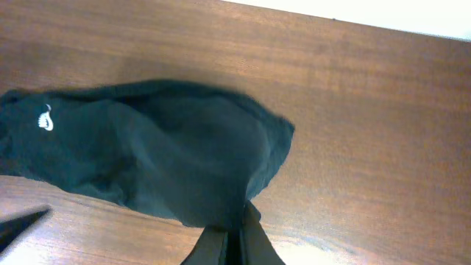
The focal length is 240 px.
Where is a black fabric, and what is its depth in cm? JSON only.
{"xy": [169, 147], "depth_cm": 38.8}
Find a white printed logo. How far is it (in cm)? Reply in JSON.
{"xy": [45, 121], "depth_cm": 39.4}
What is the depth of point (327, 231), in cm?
39.3
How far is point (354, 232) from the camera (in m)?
0.394
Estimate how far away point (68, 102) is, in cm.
40.7
